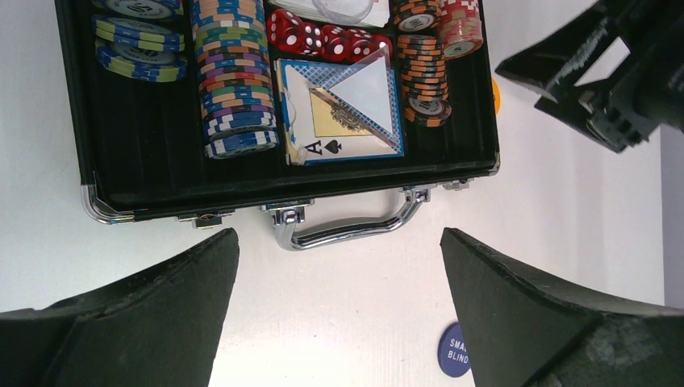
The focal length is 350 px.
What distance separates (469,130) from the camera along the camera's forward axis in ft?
1.003

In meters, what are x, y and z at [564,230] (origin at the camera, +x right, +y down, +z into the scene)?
(0.270, 0.044, 0.421)

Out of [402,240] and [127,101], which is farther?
[402,240]

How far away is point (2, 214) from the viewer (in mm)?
164

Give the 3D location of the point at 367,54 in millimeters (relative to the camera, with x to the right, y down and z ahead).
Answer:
(16, -98, 240)

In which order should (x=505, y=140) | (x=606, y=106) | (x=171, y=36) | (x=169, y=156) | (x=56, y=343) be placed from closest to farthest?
1. (x=56, y=343)
2. (x=171, y=36)
3. (x=169, y=156)
4. (x=606, y=106)
5. (x=505, y=140)

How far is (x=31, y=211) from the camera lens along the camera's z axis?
169 mm

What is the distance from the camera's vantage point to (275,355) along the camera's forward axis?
9.04 inches

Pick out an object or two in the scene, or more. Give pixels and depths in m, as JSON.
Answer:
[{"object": "blue deck", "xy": [343, 113], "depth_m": 0.228}, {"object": "silver handle", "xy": [347, 230], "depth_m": 0.255}]

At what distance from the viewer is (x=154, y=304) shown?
3.25 inches

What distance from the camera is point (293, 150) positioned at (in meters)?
0.211

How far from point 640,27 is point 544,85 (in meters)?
0.063

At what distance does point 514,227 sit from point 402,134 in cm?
19.5

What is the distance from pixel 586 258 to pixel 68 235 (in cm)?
53.6

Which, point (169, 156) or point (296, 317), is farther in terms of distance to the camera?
point (296, 317)

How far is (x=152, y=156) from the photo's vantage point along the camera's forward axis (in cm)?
19.0

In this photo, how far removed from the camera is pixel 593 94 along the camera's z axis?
237 millimetres

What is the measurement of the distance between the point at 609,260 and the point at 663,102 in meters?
0.349
